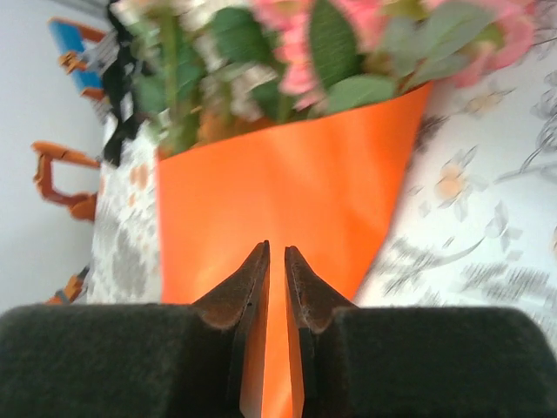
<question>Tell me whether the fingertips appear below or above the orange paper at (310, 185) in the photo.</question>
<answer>Below.</answer>
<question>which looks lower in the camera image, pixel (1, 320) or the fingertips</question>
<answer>Pixel (1, 320).</answer>
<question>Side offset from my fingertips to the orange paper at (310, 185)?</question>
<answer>Right: 2.0 centimetres.</answer>
